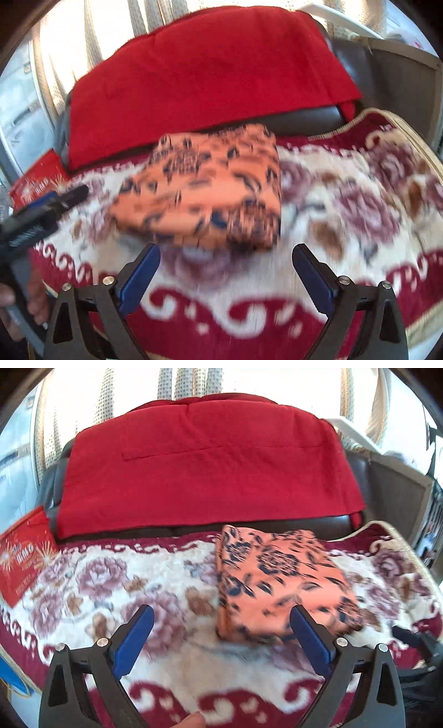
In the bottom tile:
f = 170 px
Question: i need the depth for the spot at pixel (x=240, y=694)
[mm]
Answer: 163 mm

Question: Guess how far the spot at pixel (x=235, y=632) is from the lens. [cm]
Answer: 18.6 cm

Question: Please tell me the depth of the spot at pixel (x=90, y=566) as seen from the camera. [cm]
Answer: 37.1 cm

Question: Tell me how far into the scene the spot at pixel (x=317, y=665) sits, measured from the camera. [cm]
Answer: 6.3 cm

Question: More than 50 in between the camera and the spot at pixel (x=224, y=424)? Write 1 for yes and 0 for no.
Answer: 0

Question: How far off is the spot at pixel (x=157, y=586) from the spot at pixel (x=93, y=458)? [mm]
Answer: 662 mm

